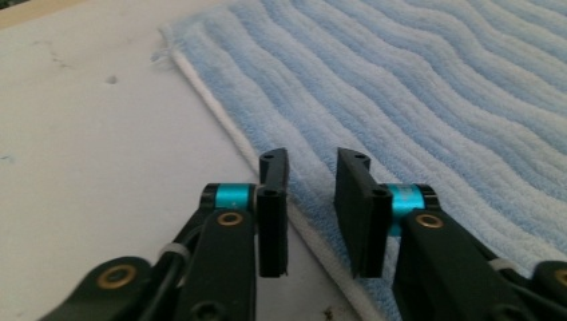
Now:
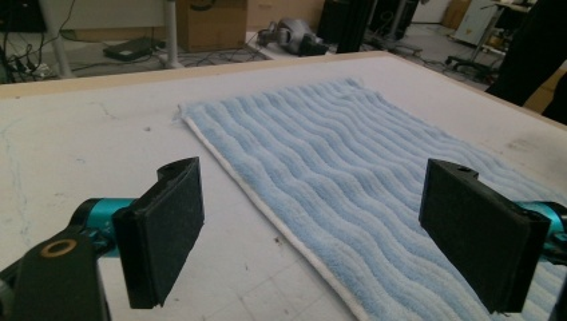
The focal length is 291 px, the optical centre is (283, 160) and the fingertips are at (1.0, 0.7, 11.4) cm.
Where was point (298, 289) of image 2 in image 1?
out of view
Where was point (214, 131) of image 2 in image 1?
[221, 72]
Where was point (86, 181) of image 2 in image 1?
[12, 199]
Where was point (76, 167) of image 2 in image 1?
[2, 174]
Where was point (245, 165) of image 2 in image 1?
[277, 142]
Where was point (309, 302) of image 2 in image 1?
out of view
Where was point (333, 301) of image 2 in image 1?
out of view
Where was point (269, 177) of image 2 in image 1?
[326, 168]
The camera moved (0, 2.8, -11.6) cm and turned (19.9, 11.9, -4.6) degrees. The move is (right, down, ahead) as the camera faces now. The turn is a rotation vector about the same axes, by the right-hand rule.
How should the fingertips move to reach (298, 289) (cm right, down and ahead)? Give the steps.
In image 1: out of view, so can't triangulate
Estimated depth ≈ 15.9 cm
Right of the camera = (x - centre x) × depth / focal length = (298 - 283) × 15.9 / 291 = 0.8 cm
Down from the camera = (y - centre y) × depth / focal length = (289 - 160) × 15.9 / 291 = 7.0 cm
From the fingertips = (right, down, depth) - fingertips = (0.8, 7.0, 15.9) - (1.0, 0.7, 11.4) = (-0.2, 6.3, 4.5) cm
Is that point where the fingertips would close? no
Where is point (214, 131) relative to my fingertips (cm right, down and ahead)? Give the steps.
In image 1: (221, 72)
Lens distortion: small
Corrected for the turn = (221, 72) rotated by (-19.9, -11.9, 4.6) degrees = (162, 166)
Disparity in x = 162 - 214 = -52 px
Pixels from centre = 162 - 283 = -121 px
Depth = (focal length × move right - pixels from centre × move ahead) / disparity = (291 × 0 - (-121) × (-11.6)) / (-52) = (0 - 1403.6) / (-52) = -1403.6 / (-52) = 27.0 cm
Right of the camera = (x - centre x) × depth / focal length = (214 - 283) × 27.0 / 291 = -6.4 cm
Down from the camera = (y - centre y) × depth / focal length = (131 - 160) × 27.0 / 291 = -2.7 cm
From the fingertips = (right, down, depth) - fingertips = (-6.4, -2.7, 27.0) - (1.0, 0.7, 11.4) = (-7.4, -3.4, 15.6) cm
Is that point where the fingertips would close? no
